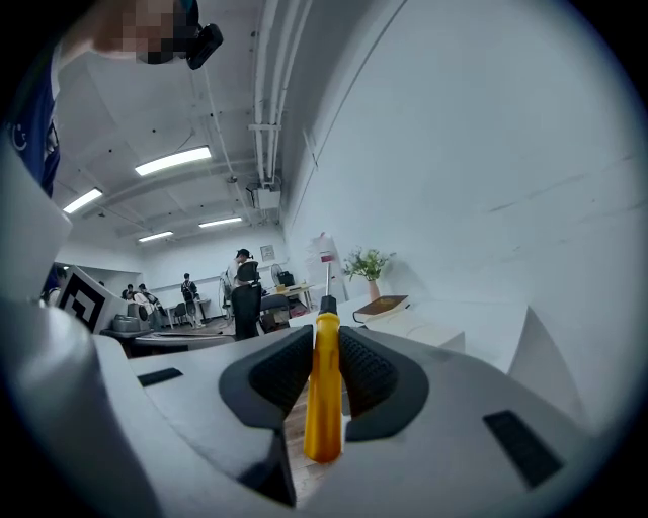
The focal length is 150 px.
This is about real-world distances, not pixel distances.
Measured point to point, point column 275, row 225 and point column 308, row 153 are 405.5 centimeters apart.
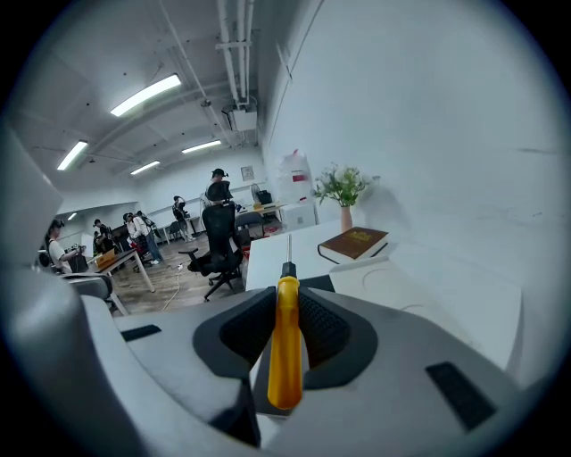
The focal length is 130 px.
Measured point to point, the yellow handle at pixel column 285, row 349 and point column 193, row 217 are 610.3 centimeters apart.
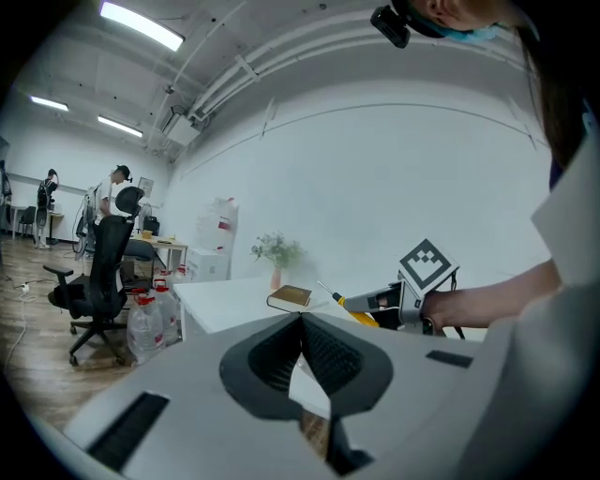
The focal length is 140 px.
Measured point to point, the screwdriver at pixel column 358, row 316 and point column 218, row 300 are 52.7 centimeters apart.
